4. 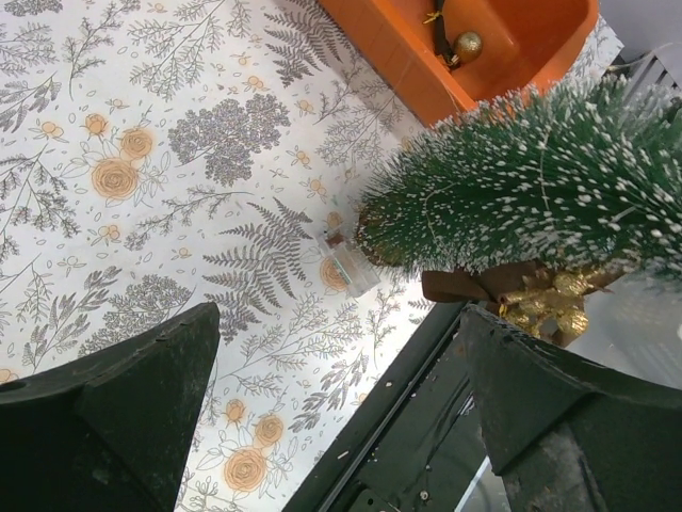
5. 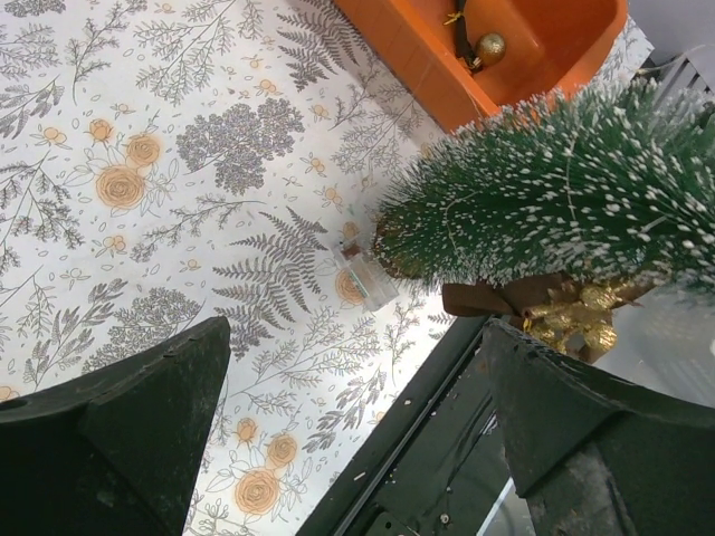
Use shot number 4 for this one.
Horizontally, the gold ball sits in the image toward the right.
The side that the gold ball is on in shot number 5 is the right.
